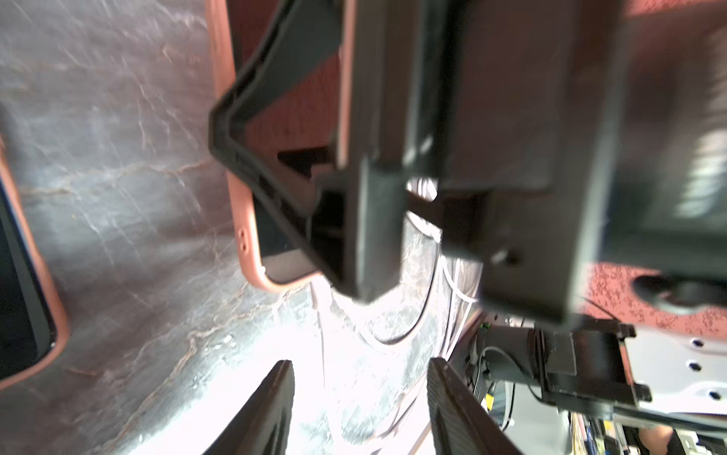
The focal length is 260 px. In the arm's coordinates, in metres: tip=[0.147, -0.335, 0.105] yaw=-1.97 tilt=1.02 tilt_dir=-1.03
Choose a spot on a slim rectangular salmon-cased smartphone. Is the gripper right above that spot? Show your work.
Slim rectangular salmon-cased smartphone: at (266, 267)
Going straight down, the gripper lands at: (257, 344)
Offset right in the picture ~ -0.032 m, ignoring height (the point only appears right of the landing spot because of the viewpoint)
Offset up in the picture ~ 0.034 m
Picture right, in the arm's axes = (cos(yaw), sin(yaw)) = (cos(-1.97), sin(-1.97)) = (-0.389, -0.921)
Picture up, in the arm's axes = (-sin(yaw), cos(yaw)) = (0.921, -0.389)
Move = offset right * picture right + offset up * picture up = -0.032 * (-0.389, -0.921) + 0.034 * (0.921, -0.389) = (0.044, 0.016) m
Goal = tip + move = (0.147, -0.335) + (0.044, 0.016) = (0.191, -0.319) m
Length of the move = sqrt(0.044**2 + 0.016**2) = 0.047 m
Lined up (within 0.02 m)? 0.047 >= 0.02, so no
